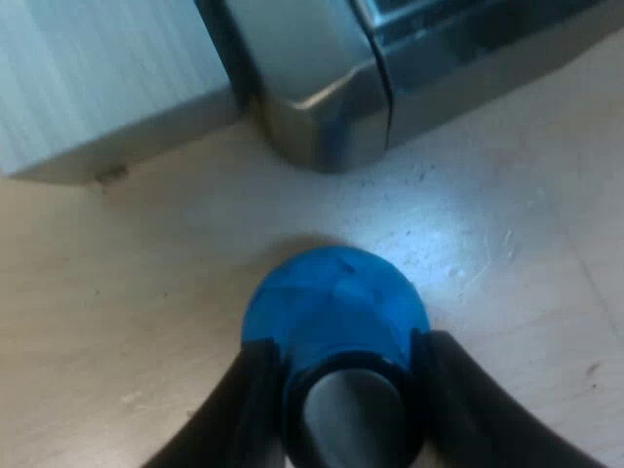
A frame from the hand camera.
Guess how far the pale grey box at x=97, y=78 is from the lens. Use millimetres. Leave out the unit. 117
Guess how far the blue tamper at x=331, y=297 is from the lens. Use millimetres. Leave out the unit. 132
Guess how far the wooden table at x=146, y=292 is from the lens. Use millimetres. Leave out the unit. 171
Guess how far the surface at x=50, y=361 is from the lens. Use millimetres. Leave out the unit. 169
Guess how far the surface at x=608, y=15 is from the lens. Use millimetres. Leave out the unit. 140
